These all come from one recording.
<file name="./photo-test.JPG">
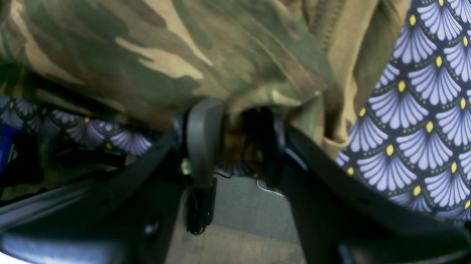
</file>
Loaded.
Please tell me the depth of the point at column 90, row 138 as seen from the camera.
15.4 centimeters.

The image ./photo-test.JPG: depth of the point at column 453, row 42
11.7 centimeters.

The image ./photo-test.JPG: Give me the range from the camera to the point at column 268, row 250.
92.1 centimeters.

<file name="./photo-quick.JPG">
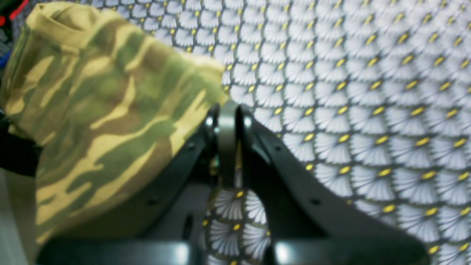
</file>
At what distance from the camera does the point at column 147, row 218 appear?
5.1 centimeters.

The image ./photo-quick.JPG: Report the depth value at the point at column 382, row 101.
18.1 centimeters.

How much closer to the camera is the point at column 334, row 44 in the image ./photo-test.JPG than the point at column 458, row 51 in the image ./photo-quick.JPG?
9.1 centimeters.

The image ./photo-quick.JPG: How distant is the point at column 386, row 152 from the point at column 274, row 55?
13.9 centimeters.

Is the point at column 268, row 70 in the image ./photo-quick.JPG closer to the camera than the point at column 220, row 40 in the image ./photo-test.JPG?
No.

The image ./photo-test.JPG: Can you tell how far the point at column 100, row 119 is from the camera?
15.1 centimeters.

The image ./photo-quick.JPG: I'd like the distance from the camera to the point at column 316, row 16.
22.7 centimeters.

